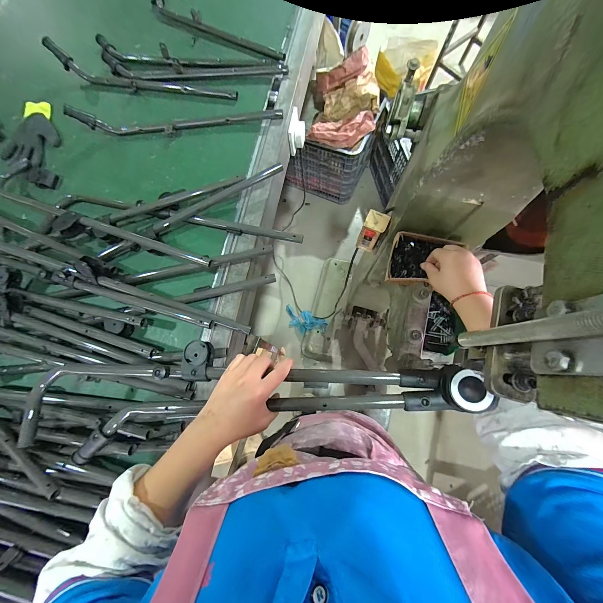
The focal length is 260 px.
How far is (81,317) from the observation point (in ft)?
1.75

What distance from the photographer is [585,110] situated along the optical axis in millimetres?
151

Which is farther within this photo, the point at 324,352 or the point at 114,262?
the point at 324,352

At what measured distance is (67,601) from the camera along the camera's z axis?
0.23 metres

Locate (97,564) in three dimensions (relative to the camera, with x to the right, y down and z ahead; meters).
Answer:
(-0.207, 0.267, 0.259)

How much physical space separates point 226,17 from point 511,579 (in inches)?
50.88

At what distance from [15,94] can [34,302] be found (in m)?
0.70

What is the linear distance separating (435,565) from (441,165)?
16.44 inches

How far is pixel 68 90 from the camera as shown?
0.73 metres

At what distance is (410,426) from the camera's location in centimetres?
123.5

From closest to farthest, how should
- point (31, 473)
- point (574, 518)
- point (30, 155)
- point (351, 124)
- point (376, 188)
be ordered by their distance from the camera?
1. point (574, 518)
2. point (31, 473)
3. point (30, 155)
4. point (351, 124)
5. point (376, 188)

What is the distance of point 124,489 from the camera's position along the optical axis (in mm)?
291

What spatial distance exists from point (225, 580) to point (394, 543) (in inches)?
4.72

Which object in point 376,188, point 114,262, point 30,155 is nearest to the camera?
point 114,262

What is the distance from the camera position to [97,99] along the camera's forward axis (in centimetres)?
71.9

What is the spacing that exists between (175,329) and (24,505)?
40.3 centimetres

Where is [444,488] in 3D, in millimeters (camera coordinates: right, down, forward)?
(647, 846, 1157)

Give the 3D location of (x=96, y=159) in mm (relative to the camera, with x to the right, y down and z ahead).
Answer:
(-538, -373, 673)

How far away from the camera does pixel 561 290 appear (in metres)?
0.15

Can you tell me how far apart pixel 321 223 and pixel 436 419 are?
1.22 metres

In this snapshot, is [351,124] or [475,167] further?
[351,124]

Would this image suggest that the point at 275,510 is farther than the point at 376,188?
No

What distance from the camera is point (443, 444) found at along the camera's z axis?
1295mm
